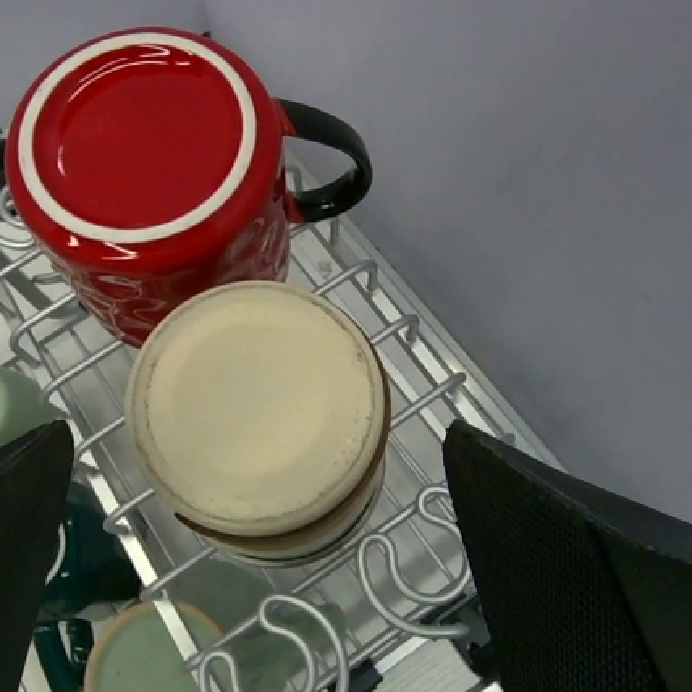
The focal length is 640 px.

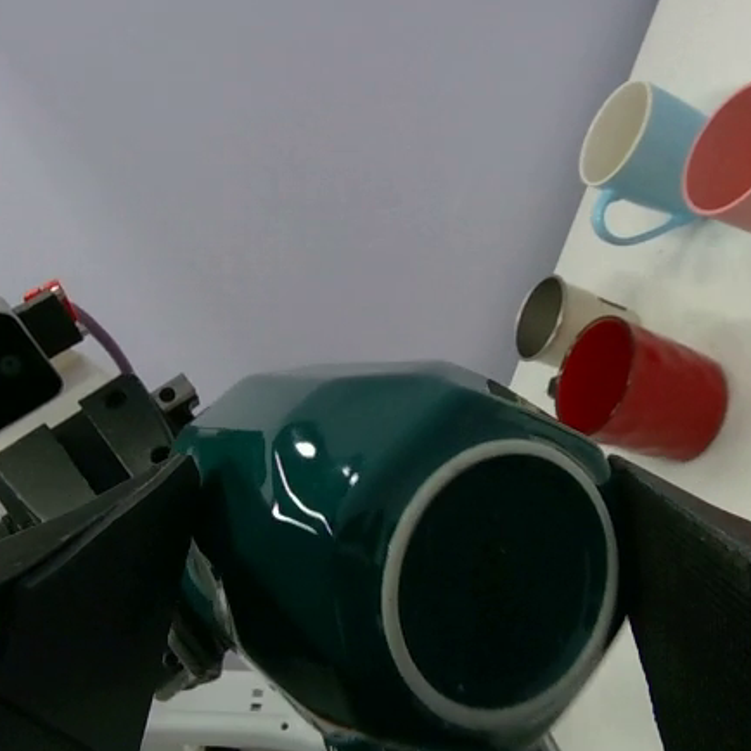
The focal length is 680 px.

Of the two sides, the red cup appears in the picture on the right.
